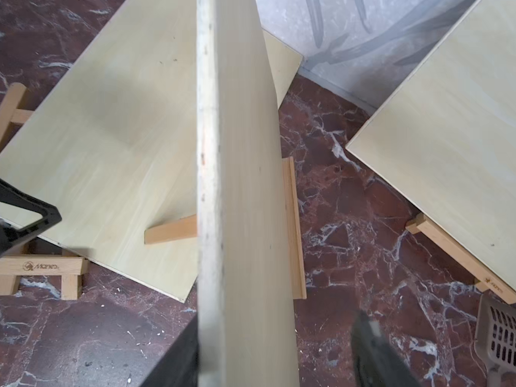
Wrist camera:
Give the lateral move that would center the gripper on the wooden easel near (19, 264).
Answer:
31.5 centimeters to the left
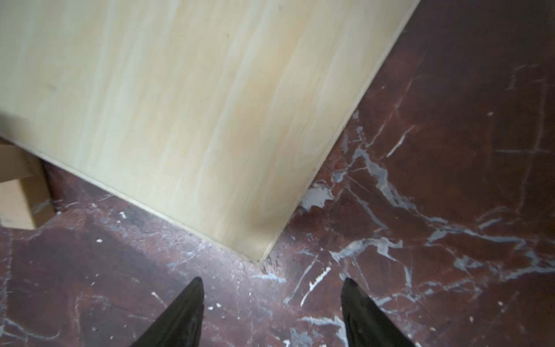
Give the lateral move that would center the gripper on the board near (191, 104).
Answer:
4.0 centimeters to the left
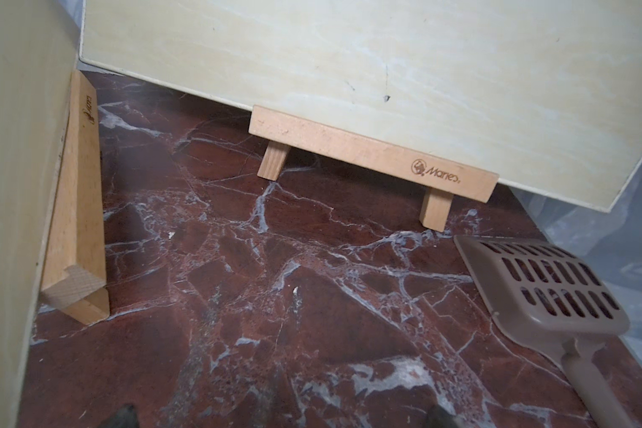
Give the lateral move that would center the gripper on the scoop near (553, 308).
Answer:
18.6 centimeters to the right
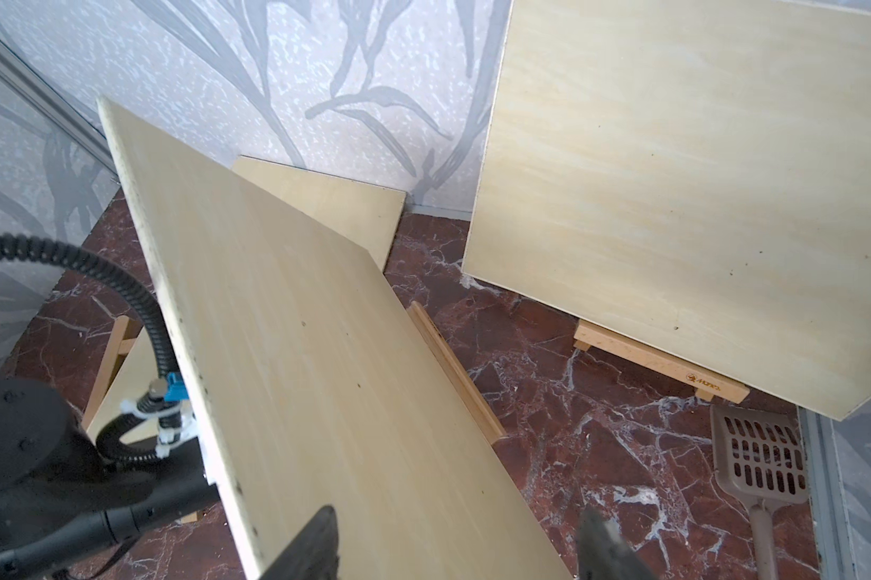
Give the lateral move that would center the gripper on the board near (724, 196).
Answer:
24.4 centimeters to the right
